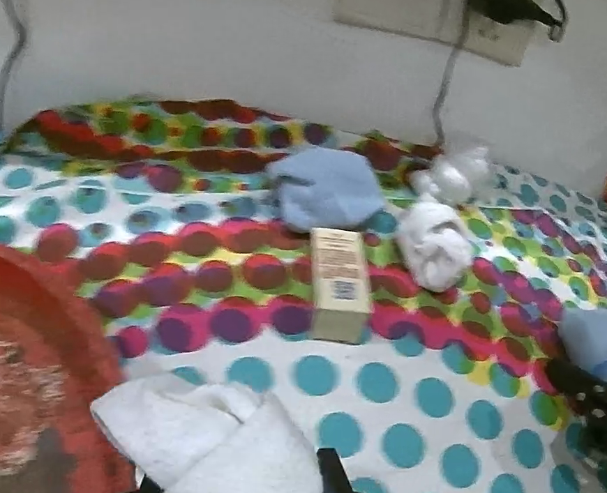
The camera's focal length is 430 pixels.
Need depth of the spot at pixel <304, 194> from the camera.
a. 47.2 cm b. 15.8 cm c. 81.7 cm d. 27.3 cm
d. 27.3 cm
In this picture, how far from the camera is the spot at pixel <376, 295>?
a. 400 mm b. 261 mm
b. 261 mm
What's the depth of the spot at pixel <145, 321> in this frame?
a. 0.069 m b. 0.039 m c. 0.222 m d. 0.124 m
c. 0.222 m
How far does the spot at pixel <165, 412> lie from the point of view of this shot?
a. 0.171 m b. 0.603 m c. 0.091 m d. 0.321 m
c. 0.091 m
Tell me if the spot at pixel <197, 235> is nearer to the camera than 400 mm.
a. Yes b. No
a. Yes
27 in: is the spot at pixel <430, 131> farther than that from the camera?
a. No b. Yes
a. No
